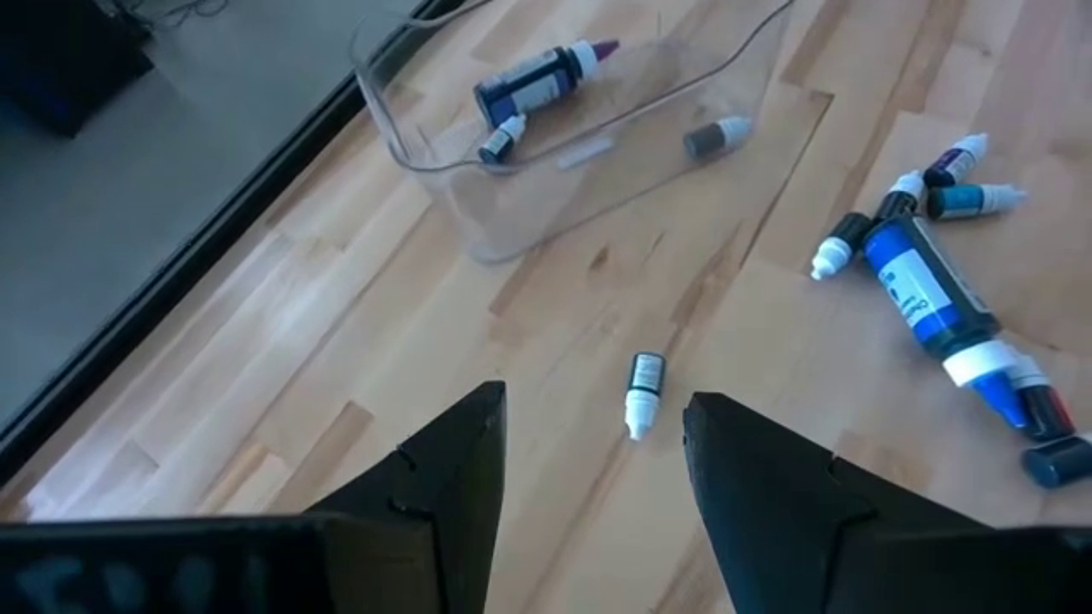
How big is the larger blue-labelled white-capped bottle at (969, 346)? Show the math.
Real size ≈ 12.1 cm
Opposite edges: (879, 224), (1026, 423)
Size in pixels = √((1026 − 879)² + (423 − 224)²) = 247 px
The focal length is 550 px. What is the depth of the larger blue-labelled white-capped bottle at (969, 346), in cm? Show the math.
Distance = focal length × real size ÷ size in pixels = 550 × 12.1 ÷ 247 = 26.9 cm
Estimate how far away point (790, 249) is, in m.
0.35
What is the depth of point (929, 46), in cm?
40.5
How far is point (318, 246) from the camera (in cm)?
42.5
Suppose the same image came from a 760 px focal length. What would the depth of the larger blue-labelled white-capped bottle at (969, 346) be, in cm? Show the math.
Distance = focal length × real size ÷ size in pixels = 760 × 12.1 ÷ 247 = 37.2 cm
